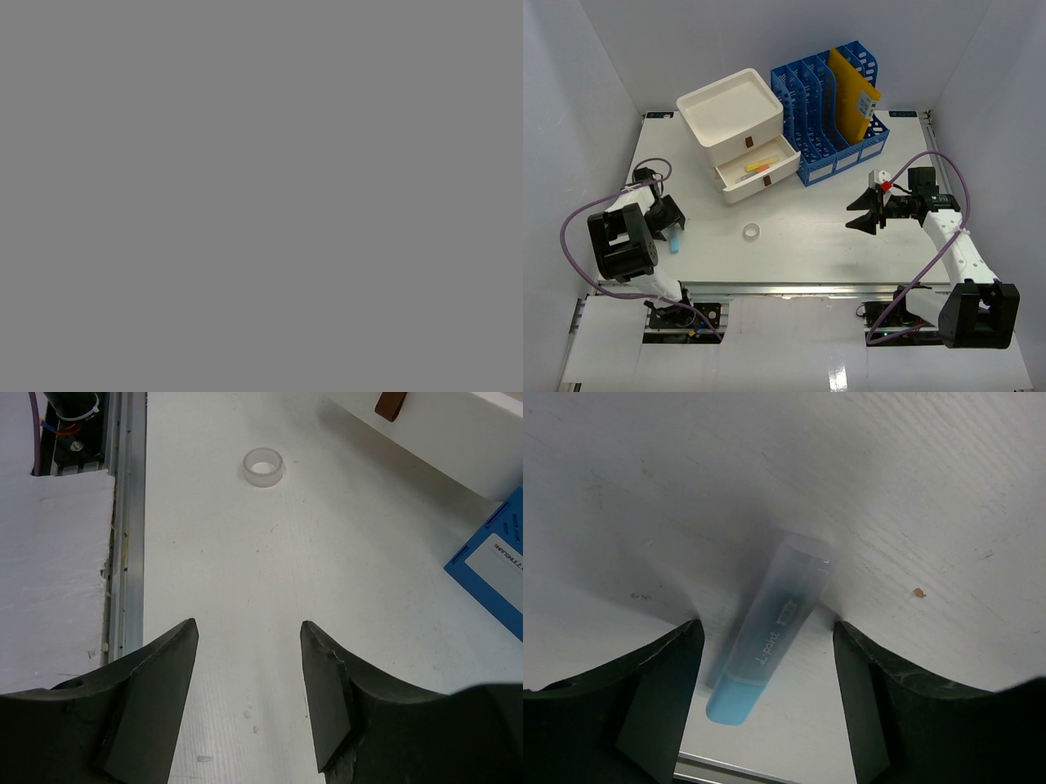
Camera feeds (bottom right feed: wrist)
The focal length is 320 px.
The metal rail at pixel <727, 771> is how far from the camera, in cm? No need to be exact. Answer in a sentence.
The metal rail at pixel <727, 771> lies at roughly 27 cm from the camera.

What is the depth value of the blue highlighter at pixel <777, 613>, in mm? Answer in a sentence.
In camera coordinates, the blue highlighter at pixel <777, 613> has a depth of 126 mm.

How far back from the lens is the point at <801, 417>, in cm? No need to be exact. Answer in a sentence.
The distance between the lens and the point at <801, 417> is 9 cm.

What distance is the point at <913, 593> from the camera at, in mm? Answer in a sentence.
From the viewpoint of this photo, the point at <913, 593> is 139 mm away.

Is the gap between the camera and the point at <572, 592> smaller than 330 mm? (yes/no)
yes

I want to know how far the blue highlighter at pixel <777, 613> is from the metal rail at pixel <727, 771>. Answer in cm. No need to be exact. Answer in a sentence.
Taking depth into account, the blue highlighter at pixel <777, 613> and the metal rail at pixel <727, 771> are 21 cm apart.

